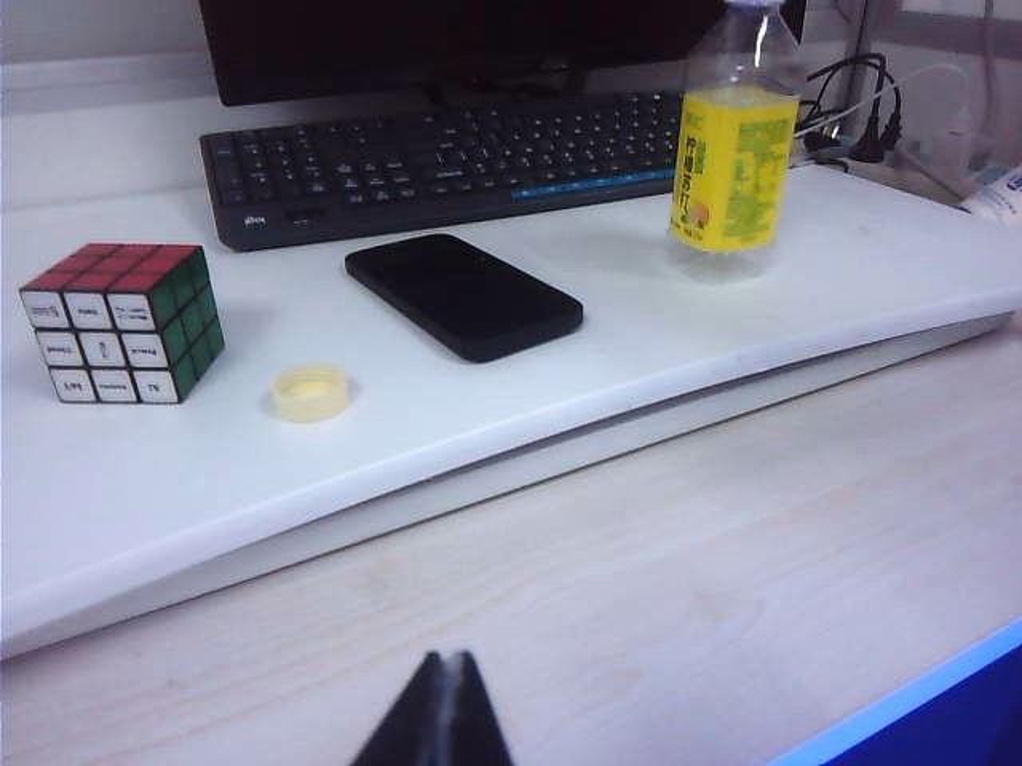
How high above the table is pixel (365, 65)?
10 centimeters
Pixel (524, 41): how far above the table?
11 centimeters
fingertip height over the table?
11 centimeters
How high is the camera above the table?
19 centimeters
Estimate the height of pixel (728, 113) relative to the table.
10 centimeters
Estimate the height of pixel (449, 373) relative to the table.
0 centimeters
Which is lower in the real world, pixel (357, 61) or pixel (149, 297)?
pixel (149, 297)
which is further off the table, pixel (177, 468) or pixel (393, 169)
pixel (393, 169)
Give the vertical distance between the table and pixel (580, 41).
10 centimeters
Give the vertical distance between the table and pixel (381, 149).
4 centimeters
